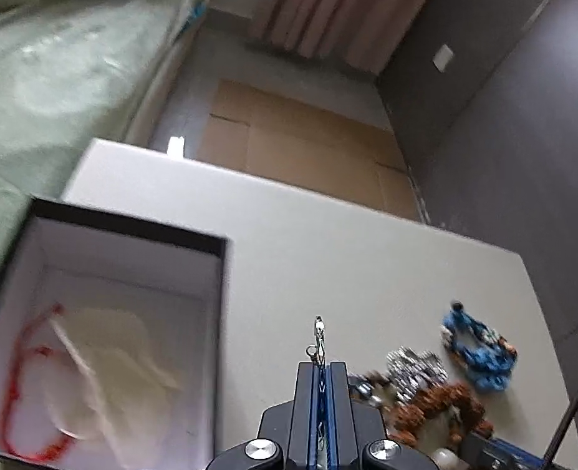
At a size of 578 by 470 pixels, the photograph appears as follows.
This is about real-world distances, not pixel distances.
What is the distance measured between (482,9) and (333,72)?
2.343 feet

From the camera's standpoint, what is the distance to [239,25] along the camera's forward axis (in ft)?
4.692

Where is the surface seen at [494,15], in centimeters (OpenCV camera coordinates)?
(59.5, -68.4, 90.3)

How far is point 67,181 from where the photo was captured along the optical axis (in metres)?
0.246

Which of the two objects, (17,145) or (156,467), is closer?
(156,467)

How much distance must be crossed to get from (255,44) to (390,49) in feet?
1.825

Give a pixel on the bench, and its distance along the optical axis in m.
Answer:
(315, 251), 0.267 m

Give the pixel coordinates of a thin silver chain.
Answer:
(318, 339)

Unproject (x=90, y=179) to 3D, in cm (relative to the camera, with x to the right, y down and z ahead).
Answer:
(-13.6, -4.0, 23.5)

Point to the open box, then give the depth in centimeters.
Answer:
[216,245], 17.3 centimeters

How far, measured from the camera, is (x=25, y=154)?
231mm

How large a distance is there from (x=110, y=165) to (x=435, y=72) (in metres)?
1.226

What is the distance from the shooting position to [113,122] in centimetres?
34.4

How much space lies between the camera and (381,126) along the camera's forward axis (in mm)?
1372

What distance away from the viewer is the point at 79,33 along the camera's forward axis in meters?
0.358

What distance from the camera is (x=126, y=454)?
14.3 centimetres

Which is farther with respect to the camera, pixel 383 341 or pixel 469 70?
pixel 469 70

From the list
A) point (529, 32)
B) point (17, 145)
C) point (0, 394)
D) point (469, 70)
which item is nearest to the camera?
point (0, 394)

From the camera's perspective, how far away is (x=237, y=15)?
55.51 inches

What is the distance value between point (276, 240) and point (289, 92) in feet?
3.753
